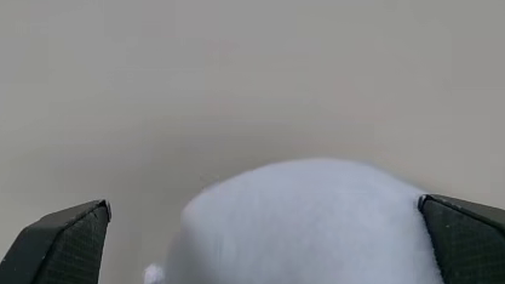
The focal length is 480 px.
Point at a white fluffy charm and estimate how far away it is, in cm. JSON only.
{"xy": [310, 265], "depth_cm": 9.7}
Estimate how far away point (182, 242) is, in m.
0.104
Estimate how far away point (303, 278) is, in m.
0.097
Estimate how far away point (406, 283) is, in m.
0.093
